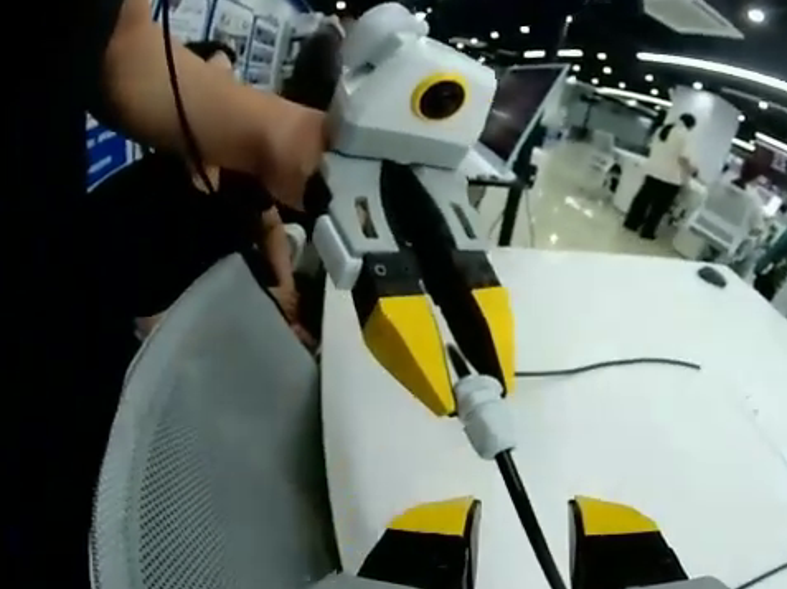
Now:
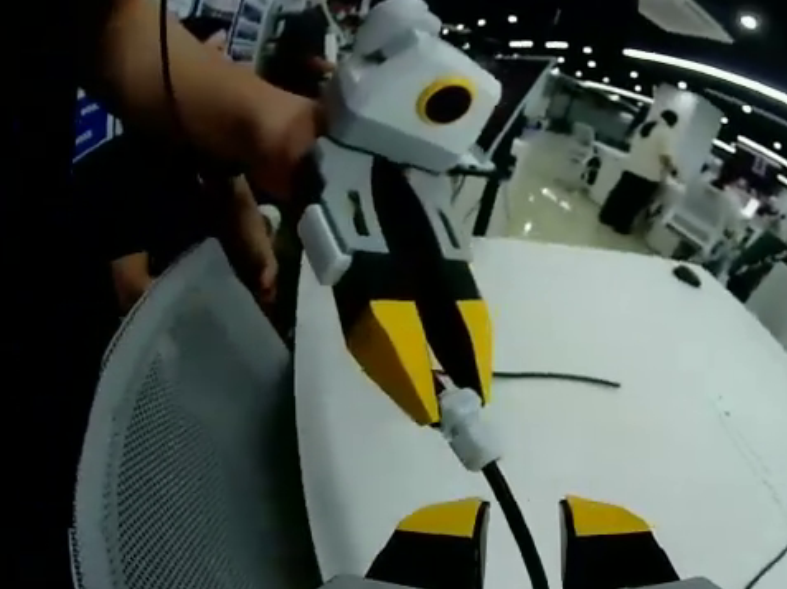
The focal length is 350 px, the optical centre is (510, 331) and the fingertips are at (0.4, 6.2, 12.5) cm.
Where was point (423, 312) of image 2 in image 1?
[436, 305]
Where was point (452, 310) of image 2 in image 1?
[468, 301]
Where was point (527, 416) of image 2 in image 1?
[551, 413]
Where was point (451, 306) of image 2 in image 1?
[467, 296]
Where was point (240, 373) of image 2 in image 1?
[268, 387]
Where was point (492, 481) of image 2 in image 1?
[504, 473]
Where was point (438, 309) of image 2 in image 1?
[452, 301]
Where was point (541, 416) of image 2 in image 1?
[566, 414]
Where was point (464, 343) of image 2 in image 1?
[482, 333]
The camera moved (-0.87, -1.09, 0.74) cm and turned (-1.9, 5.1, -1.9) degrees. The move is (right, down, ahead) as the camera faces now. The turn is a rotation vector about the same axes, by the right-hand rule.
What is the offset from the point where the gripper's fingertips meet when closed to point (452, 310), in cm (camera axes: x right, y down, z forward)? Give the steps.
Same point in image 1: (468, 301)
Lens distortion: small
With the camera's turn undone = (468, 301) rotated by (1.9, -5.1, 1.9) degrees = (437, 287)
Disparity in y = 287 - 310 = -23 px
Pixels from centre = 287 - 331 = -44 px
Depth = (focal length × move down - pixels from centre × move ahead) / disparity = (350 × (-1.09) - (-44) × 0.74) / (-23) = (-381.5 - (-32.56)) / (-23) = -348.94 / (-23) = 15.2 cm
Right of the camera = (x - centre x) × depth / focal length = (452 - 510) × 15.2 / 350 = -2.5 cm
Down from the camera = (y - centre y) × depth / focal length = (310 - 331) × 15.2 / 350 = -0.9 cm
From the fingertips = (right, down, depth) - fingertips = (-2.5, -0.9, 15.2) - (0.4, 6.2, 12.5) = (-2.9, -7.1, 2.7) cm
Between the fingers? no
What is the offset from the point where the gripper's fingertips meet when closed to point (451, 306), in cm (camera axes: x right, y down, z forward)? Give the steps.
Same point in image 1: (467, 296)
Lens distortion: small
With the camera's turn undone = (467, 296) rotated by (1.9, -5.1, 1.9) degrees = (436, 282)
Disparity in y = 282 - 306 = -24 px
Pixels from centre = 282 - 331 = -49 px
Depth = (focal length × move down - pixels from centre × move ahead) / disparity = (350 × (-1.09) - (-49) × 0.74) / (-24) = (-381.5 - (-36.26)) / (-24) = -345.24 / (-24) = 14.4 cm
Right of the camera = (x - centre x) × depth / focal length = (451 - 510) × 14.4 / 350 = -2.4 cm
Down from the camera = (y - centre y) × depth / focal length = (306 - 331) × 14.4 / 350 = -1.0 cm
From the fingertips = (right, down, depth) - fingertips = (-2.4, -1.0, 14.4) - (0.4, 6.2, 12.5) = (-2.8, -7.2, 1.9) cm
Between the fingers? no
